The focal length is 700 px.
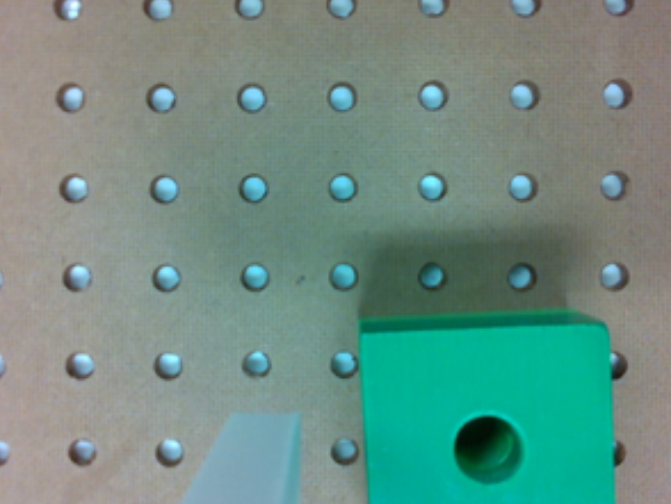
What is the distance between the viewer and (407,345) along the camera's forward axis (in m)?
0.165

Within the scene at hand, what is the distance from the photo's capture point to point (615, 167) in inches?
7.57

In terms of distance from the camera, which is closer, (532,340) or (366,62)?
(532,340)

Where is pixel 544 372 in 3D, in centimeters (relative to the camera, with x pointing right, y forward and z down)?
(2.2, 7.5, 1.3)

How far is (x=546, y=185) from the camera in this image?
7.58 inches

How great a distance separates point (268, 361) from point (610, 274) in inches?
3.87

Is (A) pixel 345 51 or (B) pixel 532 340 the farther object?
(A) pixel 345 51

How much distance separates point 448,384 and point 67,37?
0.137 meters

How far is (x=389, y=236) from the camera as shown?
0.193 m

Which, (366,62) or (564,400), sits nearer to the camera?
(564,400)

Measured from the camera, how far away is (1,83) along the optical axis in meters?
0.194

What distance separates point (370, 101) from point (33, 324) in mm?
112

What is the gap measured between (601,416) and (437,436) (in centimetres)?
10.7

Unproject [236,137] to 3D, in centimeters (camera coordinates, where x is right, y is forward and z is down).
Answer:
(-2.7, 19.3, -3.1)

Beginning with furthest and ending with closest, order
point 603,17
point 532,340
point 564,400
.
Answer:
1. point 603,17
2. point 532,340
3. point 564,400

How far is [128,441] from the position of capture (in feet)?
0.644

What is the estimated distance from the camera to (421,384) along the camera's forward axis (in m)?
0.165

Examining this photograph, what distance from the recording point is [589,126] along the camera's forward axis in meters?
0.192

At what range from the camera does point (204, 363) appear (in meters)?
0.195

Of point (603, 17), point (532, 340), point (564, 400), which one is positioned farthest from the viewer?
point (603, 17)

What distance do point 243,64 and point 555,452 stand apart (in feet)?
0.487

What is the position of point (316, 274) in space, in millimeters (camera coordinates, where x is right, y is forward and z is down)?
(-5, 194, 6)

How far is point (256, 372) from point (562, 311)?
8.6 cm
